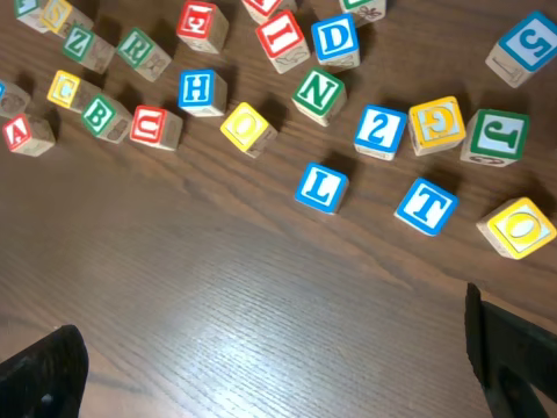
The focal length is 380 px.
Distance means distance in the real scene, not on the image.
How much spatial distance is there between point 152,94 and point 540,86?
315mm

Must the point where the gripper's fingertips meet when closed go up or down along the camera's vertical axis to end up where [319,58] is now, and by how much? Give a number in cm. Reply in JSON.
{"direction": "up", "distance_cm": 14.6}

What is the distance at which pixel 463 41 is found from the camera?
0.936 feet

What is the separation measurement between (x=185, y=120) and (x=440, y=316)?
26.6 centimetres

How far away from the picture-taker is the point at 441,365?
0.28m

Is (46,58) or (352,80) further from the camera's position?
(46,58)

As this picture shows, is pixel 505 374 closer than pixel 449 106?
Yes

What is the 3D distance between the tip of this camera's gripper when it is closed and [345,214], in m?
0.22

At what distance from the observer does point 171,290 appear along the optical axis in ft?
1.10

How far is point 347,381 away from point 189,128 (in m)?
0.25

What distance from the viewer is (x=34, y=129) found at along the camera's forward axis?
1.163 feet

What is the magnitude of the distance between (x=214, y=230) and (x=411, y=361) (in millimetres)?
187

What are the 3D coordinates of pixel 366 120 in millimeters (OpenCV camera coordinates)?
(62, -63, 270)

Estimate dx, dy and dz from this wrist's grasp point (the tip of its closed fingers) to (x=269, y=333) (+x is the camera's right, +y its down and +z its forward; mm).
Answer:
(-3, 69, 216)

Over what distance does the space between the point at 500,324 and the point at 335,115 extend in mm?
240

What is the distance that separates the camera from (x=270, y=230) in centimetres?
31.5

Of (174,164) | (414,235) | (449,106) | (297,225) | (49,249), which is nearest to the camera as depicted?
(449,106)

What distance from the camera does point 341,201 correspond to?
0.30m

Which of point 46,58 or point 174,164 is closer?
point 174,164

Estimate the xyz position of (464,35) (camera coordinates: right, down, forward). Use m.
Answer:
(0.139, -0.130, 0.285)

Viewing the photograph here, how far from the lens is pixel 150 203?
0.34 metres

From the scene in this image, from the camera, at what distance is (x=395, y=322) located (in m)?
0.29

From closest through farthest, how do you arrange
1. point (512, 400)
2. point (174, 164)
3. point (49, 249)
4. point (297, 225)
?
point (512, 400)
point (297, 225)
point (174, 164)
point (49, 249)

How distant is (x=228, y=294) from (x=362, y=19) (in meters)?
0.25

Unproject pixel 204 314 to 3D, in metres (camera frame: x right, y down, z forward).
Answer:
(-0.065, 0.092, 0.326)

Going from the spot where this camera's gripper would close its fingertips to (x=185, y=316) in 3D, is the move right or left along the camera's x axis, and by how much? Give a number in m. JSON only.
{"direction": "left", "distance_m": 0.079}

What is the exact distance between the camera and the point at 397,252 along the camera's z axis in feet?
0.95
